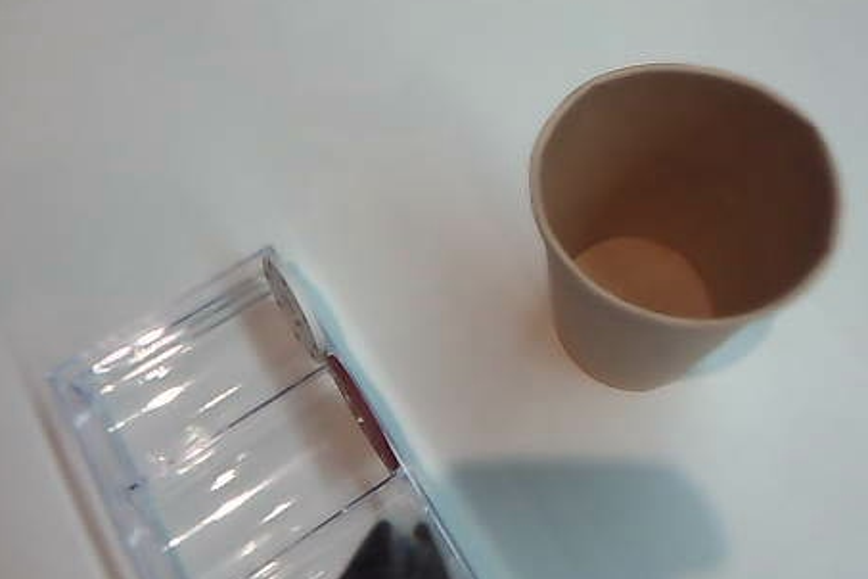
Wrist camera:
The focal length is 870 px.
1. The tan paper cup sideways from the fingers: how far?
right 6.9 cm
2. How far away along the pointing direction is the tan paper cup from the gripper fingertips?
16.8 cm
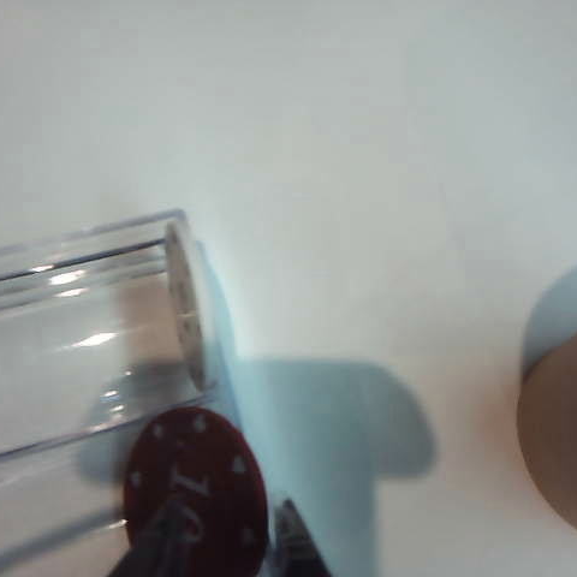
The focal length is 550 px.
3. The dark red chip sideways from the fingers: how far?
left 0.7 cm
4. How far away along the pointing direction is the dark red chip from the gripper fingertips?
0.6 cm
